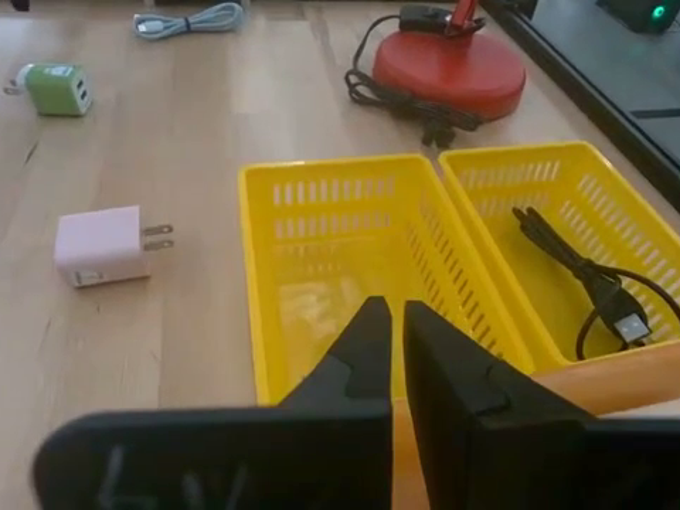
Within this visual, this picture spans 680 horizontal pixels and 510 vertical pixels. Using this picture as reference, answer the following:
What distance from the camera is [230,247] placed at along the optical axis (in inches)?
11.88

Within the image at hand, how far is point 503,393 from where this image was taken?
64 mm

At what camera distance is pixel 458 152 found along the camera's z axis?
28.8cm

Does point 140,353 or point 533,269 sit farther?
point 533,269

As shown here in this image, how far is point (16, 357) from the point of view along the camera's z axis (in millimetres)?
240

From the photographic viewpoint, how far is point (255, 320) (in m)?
0.194

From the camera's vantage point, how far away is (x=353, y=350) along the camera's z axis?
7.7cm

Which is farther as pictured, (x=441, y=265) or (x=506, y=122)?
(x=506, y=122)

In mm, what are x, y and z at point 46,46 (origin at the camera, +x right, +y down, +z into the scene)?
(-289, -206, 461)

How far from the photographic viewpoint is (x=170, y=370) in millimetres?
243

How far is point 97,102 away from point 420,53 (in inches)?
11.69

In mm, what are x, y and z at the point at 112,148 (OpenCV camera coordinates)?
(-175, -83, 361)

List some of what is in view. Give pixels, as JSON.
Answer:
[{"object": "black cord", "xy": [588, 284]}]

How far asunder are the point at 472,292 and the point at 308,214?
0.114m

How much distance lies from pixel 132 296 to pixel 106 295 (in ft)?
0.047

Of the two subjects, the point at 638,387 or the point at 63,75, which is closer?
the point at 638,387

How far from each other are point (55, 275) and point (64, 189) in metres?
0.080

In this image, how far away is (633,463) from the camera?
3.5cm
